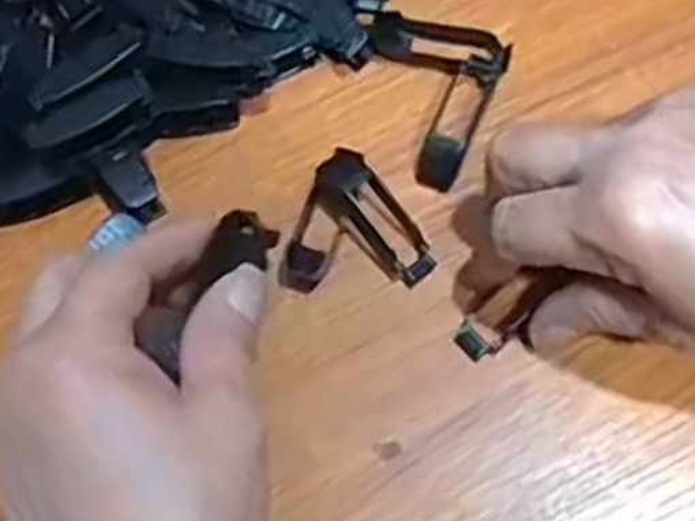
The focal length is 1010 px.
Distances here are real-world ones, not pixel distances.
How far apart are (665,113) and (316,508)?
17.1cm

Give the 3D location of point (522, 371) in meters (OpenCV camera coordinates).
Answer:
(0.062, 0.039, 0.357)

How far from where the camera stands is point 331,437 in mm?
353

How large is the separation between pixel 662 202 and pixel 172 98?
0.632ft

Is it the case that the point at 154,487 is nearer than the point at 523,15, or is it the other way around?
the point at 154,487

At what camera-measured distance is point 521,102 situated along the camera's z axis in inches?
15.77

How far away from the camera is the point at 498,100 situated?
401mm

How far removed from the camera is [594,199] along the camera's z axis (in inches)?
11.52

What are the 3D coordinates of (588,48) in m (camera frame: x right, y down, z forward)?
(0.098, -0.087, 0.411)

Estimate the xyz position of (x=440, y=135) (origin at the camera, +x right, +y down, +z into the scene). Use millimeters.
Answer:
(36, -48, 386)

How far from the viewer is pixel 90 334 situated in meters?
0.28

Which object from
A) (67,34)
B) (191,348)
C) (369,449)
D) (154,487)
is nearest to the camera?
(154,487)

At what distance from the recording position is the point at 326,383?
14.21 inches

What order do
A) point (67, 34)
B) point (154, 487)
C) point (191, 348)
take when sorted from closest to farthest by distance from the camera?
point (154, 487), point (191, 348), point (67, 34)

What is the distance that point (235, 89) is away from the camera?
1.299 feet

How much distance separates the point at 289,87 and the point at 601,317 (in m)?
0.16

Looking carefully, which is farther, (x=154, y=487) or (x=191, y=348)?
(x=191, y=348)

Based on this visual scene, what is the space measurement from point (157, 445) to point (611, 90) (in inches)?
9.37

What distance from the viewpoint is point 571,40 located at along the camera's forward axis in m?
0.41

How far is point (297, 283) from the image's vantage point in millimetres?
375

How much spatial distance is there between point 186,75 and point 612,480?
215 millimetres

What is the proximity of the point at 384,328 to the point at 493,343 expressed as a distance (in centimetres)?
4.0
